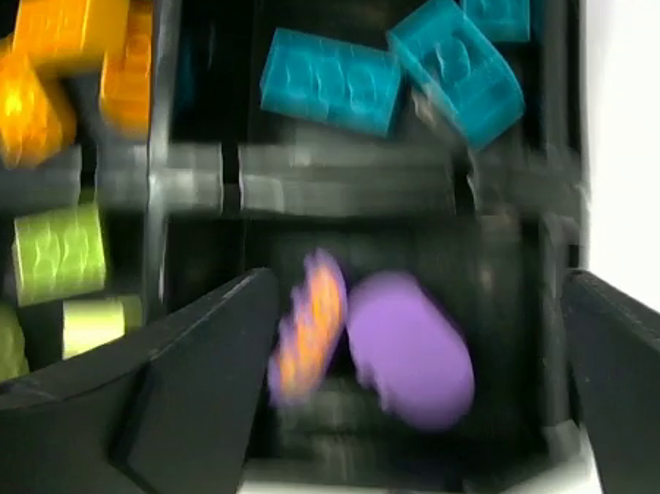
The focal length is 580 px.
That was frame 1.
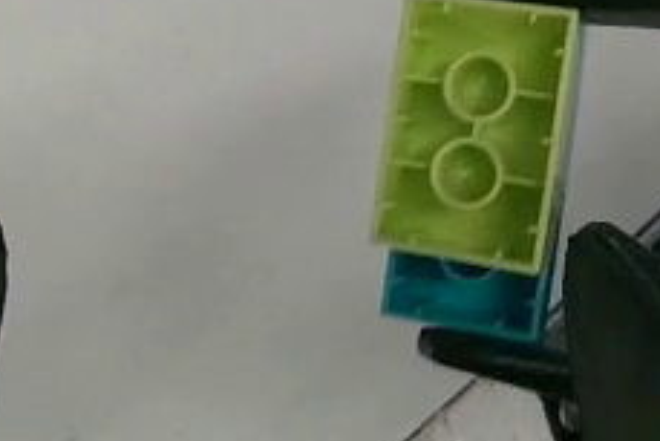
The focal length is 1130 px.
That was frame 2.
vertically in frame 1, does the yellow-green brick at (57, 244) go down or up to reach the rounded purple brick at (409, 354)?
Down.
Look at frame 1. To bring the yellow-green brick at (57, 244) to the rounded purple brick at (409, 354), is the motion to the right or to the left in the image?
Right.
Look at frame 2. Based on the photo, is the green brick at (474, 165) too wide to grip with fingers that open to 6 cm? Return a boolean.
False
